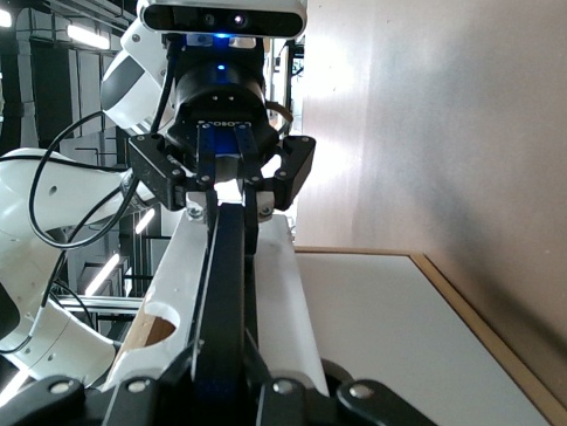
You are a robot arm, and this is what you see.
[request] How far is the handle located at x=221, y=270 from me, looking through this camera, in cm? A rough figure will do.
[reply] ~16 centimetres.
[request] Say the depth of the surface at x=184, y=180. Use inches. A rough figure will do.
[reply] ~9 inches.
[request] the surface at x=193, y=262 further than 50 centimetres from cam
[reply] No.
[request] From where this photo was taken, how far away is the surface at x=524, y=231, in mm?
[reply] ~234 millimetres.
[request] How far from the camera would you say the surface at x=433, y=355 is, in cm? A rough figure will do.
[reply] ~24 centimetres.
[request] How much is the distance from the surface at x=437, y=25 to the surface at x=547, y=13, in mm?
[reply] ~137 millimetres.
